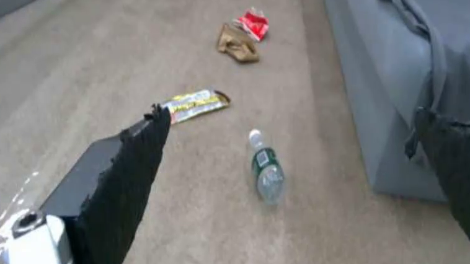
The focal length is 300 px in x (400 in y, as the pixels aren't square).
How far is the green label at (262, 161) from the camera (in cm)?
63.5
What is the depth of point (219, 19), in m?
1.27
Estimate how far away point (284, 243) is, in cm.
61.1
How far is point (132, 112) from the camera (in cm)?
81.2
